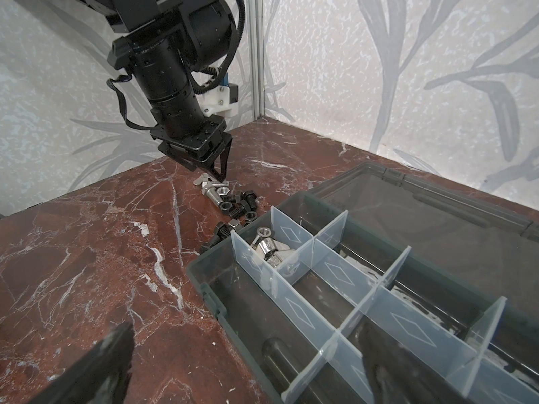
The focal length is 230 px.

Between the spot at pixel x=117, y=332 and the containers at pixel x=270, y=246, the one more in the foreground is the spot at pixel x=117, y=332.
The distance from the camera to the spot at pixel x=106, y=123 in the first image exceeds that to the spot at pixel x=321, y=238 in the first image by 22.6 centimeters.
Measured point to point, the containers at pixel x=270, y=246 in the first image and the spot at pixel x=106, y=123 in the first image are 50.4 centimeters apart.
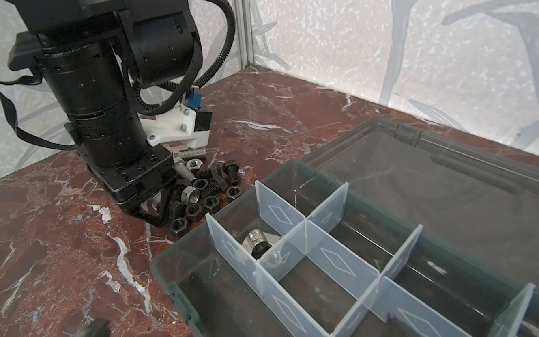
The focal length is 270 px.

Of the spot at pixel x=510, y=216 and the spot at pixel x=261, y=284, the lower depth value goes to the spot at pixel x=261, y=284.
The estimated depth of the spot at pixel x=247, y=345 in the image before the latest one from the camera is 23.0 centimeters.
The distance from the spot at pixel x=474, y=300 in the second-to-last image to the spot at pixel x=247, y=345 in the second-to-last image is 21.9 centimeters.
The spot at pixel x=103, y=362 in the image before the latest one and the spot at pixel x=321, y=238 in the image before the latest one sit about 23.8 centimeters from each other.
